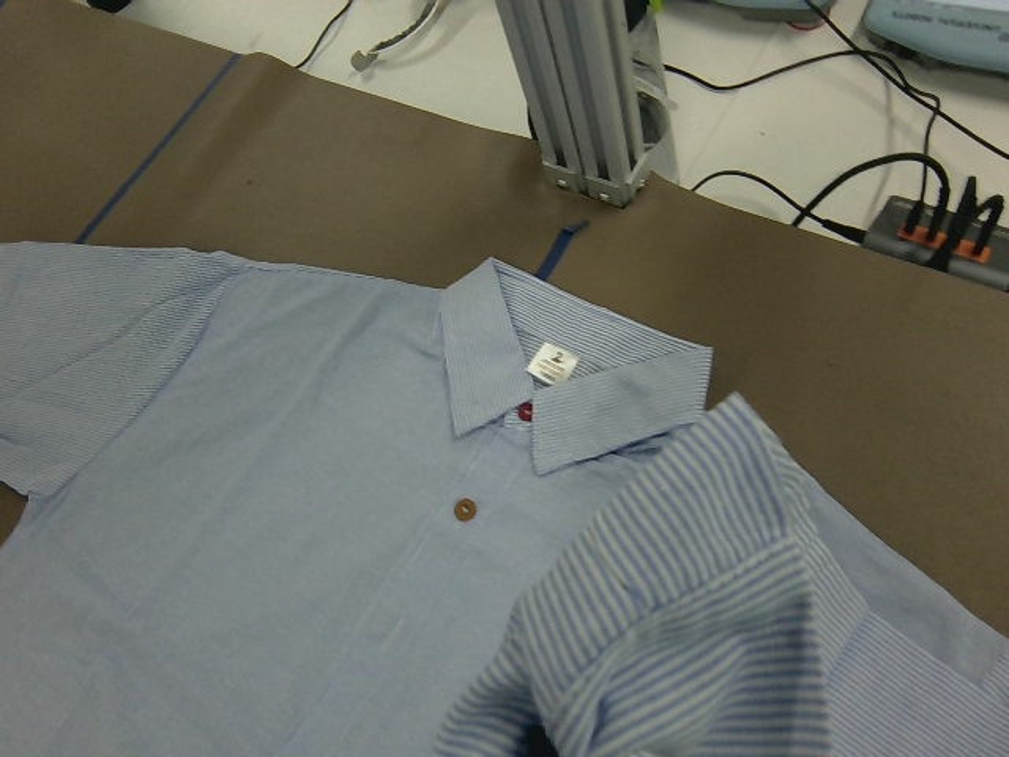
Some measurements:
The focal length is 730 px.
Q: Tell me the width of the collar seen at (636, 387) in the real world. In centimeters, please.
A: My estimate is 10 cm.
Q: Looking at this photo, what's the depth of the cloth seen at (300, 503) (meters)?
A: The depth is 0.46 m.
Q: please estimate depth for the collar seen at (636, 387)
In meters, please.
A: Roughly 0.43 m from the viewpoint.
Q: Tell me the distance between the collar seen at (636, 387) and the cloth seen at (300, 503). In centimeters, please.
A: They're about 22 cm apart.
